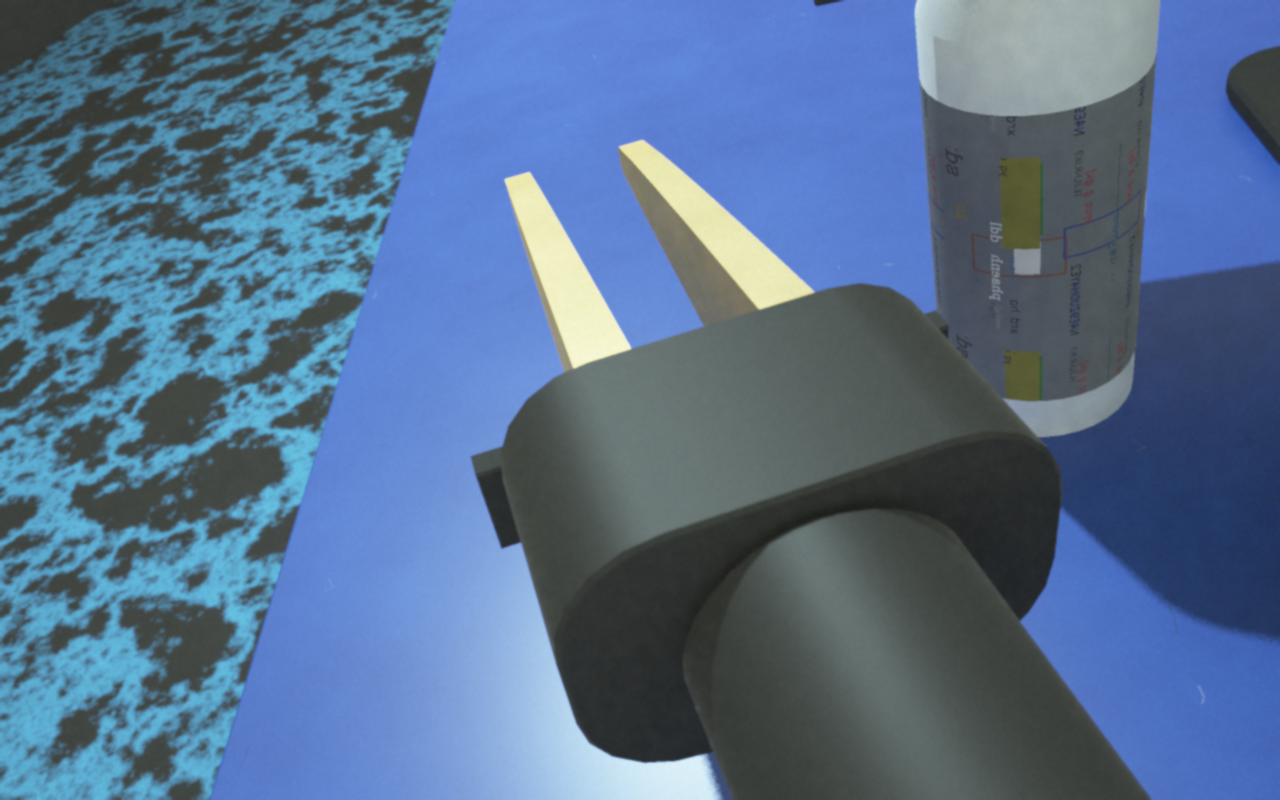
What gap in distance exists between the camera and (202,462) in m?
1.65

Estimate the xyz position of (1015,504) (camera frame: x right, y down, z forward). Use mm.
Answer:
(56, 16, 164)

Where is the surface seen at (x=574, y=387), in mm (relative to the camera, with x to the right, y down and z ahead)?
(-10, -2, 176)

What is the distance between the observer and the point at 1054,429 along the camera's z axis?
33.9cm

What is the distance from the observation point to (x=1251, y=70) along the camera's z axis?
45.4 cm

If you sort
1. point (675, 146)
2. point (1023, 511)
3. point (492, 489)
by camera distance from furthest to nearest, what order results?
1. point (675, 146)
2. point (492, 489)
3. point (1023, 511)

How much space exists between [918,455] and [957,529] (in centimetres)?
1.9

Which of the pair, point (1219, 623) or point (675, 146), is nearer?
point (1219, 623)

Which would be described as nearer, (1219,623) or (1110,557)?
(1219,623)

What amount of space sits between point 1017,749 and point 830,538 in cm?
3.7

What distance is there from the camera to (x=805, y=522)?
15.3 centimetres

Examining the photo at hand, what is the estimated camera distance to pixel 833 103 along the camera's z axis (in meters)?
0.54

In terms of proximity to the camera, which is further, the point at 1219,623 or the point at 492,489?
the point at 1219,623

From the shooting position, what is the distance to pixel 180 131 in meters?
2.71

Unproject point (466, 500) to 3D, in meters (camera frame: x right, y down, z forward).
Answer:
(-0.060, 0.035, 0.381)

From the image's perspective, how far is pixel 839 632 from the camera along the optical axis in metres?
0.14

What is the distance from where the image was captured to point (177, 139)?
2.67 m

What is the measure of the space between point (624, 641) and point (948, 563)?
4.6 cm

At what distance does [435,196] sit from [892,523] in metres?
0.45

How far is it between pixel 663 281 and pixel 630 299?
0.053 ft

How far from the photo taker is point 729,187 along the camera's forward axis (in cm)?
50.0

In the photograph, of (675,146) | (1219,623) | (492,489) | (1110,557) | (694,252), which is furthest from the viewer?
(675,146)

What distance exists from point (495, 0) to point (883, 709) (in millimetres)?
723
